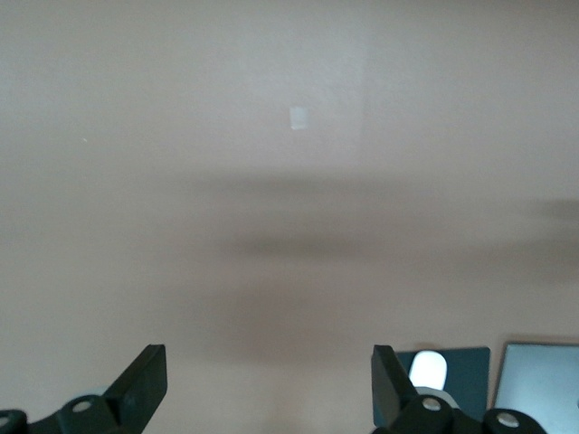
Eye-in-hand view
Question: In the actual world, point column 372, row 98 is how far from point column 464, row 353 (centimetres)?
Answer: 46.2 centimetres.

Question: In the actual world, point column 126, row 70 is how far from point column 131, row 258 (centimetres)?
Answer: 29.3 centimetres.

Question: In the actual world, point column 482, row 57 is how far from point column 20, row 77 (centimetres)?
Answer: 66.4 centimetres.

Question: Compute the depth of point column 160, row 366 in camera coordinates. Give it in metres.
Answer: 0.144 metres.

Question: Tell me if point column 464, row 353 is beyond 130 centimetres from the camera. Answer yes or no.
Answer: No.

